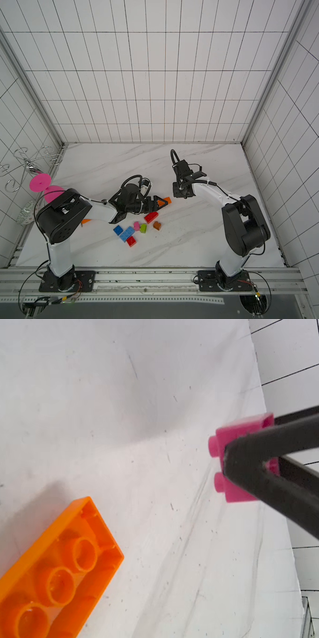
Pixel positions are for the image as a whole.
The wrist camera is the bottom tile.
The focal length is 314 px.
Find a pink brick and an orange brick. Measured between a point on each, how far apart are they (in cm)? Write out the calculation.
Pink brick: at (242, 429), depth ≈ 13.8 cm
Orange brick: at (38, 600), depth ≈ 10.5 cm
Difference in the image plane ≈ 10.0 cm
Depth difference = 13.8 - 10.5 = 3.3 cm
Straight-line distance = √(difference in the image plane² + depth difference²) = √(10.0² + 3.3²) = 10.5 cm
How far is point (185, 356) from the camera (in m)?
0.259
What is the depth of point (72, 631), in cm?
11.3
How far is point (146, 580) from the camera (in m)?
0.173
